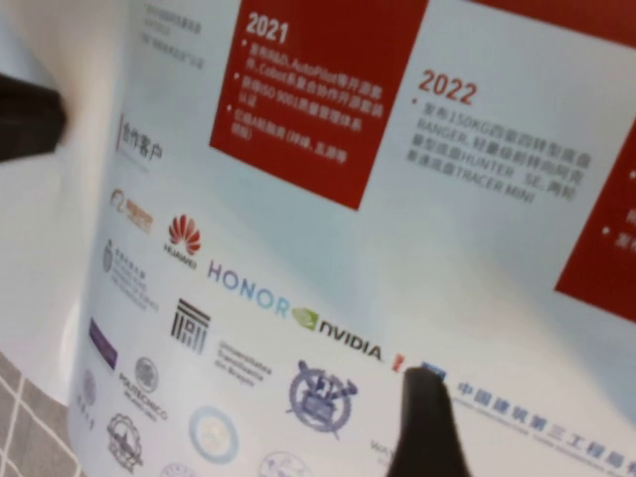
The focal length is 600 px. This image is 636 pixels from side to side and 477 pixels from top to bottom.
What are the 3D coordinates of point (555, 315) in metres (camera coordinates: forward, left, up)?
(0.148, -0.058, -0.016)

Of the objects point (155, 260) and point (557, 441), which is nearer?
point (557, 441)

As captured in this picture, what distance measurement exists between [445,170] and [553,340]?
0.049 meters

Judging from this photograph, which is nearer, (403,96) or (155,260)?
(403,96)

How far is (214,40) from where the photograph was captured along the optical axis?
176 millimetres

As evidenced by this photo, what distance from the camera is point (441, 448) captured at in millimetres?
88

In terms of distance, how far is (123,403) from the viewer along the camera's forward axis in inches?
9.20

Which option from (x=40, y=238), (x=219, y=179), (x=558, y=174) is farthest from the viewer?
(x=40, y=238)

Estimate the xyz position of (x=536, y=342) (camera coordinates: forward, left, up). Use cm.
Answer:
(15.1, -5.5, -2.3)

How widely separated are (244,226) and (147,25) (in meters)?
0.070

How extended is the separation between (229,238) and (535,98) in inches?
3.80

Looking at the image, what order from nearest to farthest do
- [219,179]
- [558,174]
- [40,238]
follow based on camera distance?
[558,174] → [219,179] → [40,238]

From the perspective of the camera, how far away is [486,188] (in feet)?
0.486

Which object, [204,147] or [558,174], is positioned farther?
[204,147]

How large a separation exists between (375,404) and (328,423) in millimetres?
18

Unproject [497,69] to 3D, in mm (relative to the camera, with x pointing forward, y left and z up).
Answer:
(140, -42, 42)

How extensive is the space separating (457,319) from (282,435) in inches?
2.85

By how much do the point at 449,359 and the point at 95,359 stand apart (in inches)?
5.80

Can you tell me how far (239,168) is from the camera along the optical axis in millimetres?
181

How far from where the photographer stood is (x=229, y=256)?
189 mm

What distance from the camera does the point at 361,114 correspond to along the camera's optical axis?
159 millimetres

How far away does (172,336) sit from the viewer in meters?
0.210

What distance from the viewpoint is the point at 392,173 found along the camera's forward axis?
158mm
